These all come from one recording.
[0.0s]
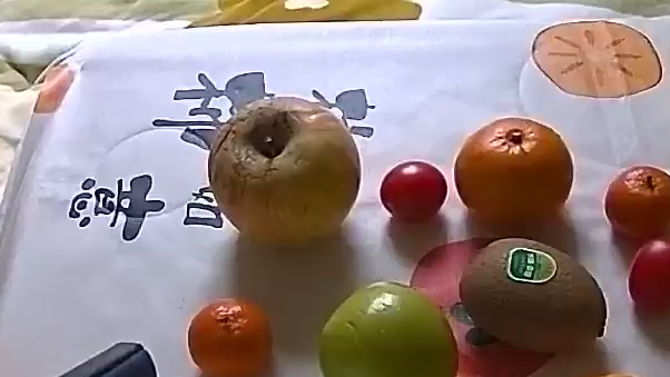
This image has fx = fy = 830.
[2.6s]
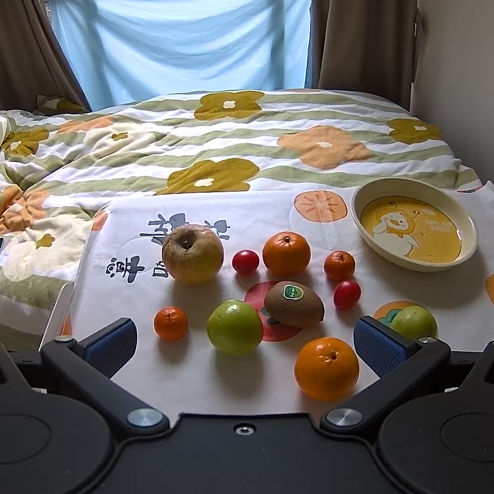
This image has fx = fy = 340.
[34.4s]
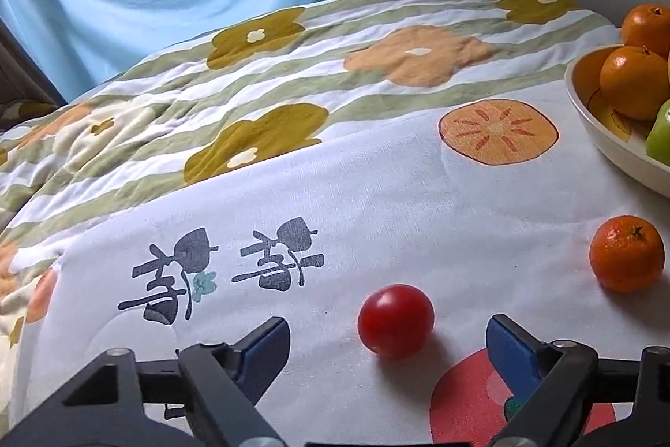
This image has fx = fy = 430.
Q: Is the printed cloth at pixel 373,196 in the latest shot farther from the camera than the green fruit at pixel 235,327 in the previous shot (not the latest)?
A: No
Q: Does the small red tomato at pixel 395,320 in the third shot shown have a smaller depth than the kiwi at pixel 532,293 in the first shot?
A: Yes
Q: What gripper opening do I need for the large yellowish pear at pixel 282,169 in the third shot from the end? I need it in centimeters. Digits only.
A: 7.2
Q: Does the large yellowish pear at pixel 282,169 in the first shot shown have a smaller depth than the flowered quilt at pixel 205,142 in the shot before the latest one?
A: Yes
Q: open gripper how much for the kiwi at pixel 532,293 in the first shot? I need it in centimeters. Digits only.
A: 4.6
